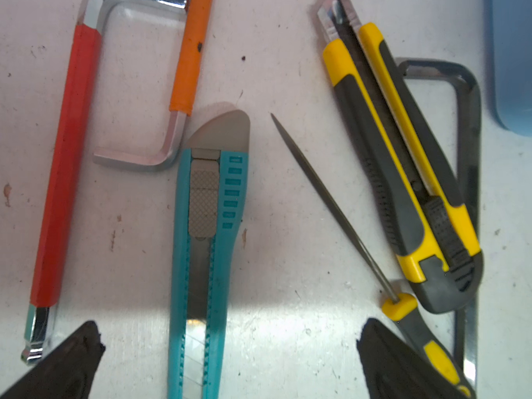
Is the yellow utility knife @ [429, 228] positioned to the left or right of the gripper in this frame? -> right
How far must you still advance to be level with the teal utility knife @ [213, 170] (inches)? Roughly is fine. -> 2 inches
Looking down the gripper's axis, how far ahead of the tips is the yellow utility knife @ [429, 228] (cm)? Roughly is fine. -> 4 centimetres
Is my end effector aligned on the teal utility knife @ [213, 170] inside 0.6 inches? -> no
